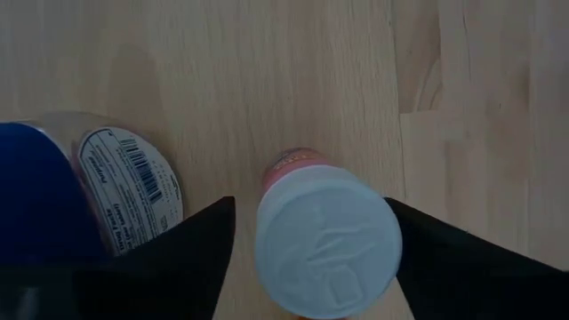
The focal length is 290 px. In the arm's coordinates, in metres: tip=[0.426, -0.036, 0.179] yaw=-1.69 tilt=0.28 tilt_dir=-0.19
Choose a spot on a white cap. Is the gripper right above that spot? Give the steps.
White cap: pixel (326, 239)
Where the gripper would land: (313, 212)
Gap right in the image ≈ -0.001 m
Gap up in the image ≈ 0.004 m
Image right, in the arm's axes = (cos(yaw), sin(yaw)) = (cos(-1.69), sin(-1.69)) = (-0.119, -0.993)
Image up, in the arm's axes = (-sin(yaw), cos(yaw)) = (0.993, -0.119)
Move = gap right · image right + gap up · image up = -0.001 · (-0.119, -0.993) + 0.004 · (0.993, -0.119) = (0.004, 0.001) m
New position = tip + move = (0.426, -0.036) + (0.004, 0.001) = (0.430, -0.035) m
Distance to move = √(0.004² + 0.001²) = 0.004 m
Lined up (within 0.02 m)? 0.004 < 0.02, so yes
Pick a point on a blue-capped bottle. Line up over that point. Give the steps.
Blue-capped bottle: pixel (54, 204)
Where the gripper would land: (313, 212)
Gap right in the image ≈ -0.066 m
Gap up in the image ≈ 0.012 m
Image right, in the arm's axes = (cos(yaw), sin(yaw)) = (cos(-1.69), sin(-1.69)) = (-0.119, -0.993)
Image up, in the arm's axes = (-sin(yaw), cos(yaw)) = (0.993, -0.119)
Move = gap right · image right + gap up · image up = -0.066 · (-0.119, -0.993) + 0.012 · (0.993, -0.119) = (0.020, 0.064) m
New position = tip + move = (0.426, -0.036) + (0.020, 0.064) = (0.446, 0.028) m
Distance to move = √(0.020² + 0.064²) = 0.067 m
Lined up before moving (within 0.02 m)? 0.067 ≥ 0.02, so no
